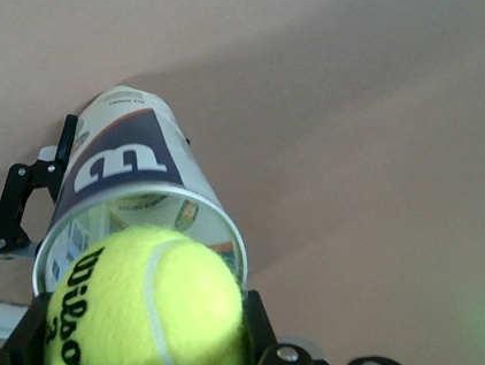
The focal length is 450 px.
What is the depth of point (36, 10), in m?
0.32
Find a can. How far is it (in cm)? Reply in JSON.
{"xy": [132, 174], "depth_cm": 17.0}
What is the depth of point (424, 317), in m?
0.46
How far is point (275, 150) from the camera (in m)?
0.38
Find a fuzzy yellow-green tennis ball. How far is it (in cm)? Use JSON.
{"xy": [145, 317], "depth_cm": 11.7}
